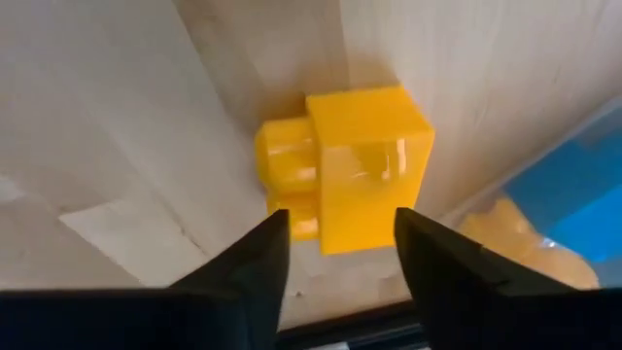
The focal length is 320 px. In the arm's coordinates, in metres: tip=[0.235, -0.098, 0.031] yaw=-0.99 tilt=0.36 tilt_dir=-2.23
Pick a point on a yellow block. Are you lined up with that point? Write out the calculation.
Yellow block: at (346, 170)
Where the gripper would land: (337, 216)
Error right in the image ≈ 0.002 m
Error up in the image ≈ 0.019 m
Image right, in the arm's axes = (cos(yaw), sin(yaw)) = (cos(-0.99), sin(-0.99)) = (0.549, -0.836)
Image up, in the arm's axes = (-sin(yaw), cos(yaw)) = (0.836, 0.549)
Move = error right * image right + error up * image up = 0.002 * (0.549, -0.836) + 0.019 * (0.836, 0.549) = (0.017, 0.009) m
Goal = tip + move = (0.235, -0.098) + (0.017, 0.009) = (0.252, -0.089) m
Length of the move = sqrt(0.017^2 + 0.009^2) = 0.019 m
Lined up (within 0.02 m)? 0.019 < 0.02, so yes
